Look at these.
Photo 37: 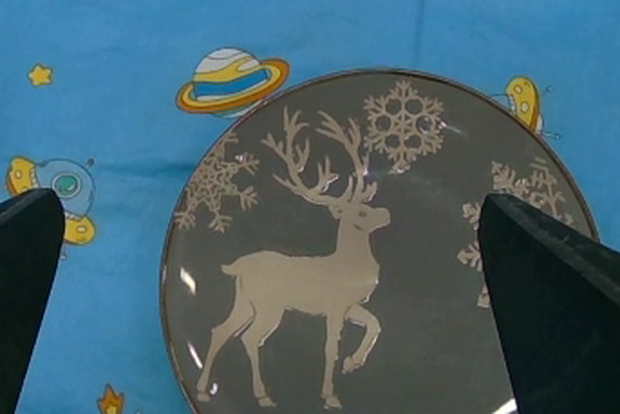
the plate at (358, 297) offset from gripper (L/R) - right: 4 cm
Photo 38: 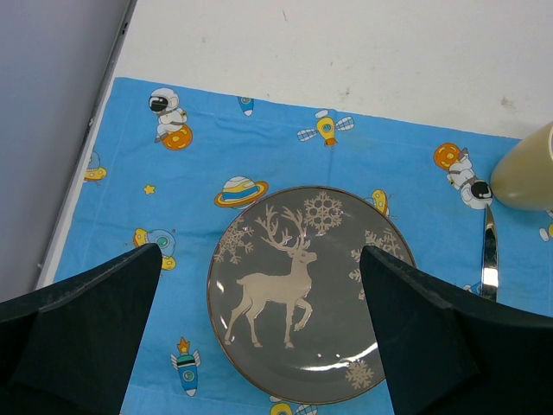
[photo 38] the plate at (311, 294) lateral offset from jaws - right: 4 cm
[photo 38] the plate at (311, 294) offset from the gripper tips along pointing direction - 7 cm
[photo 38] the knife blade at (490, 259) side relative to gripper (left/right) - right
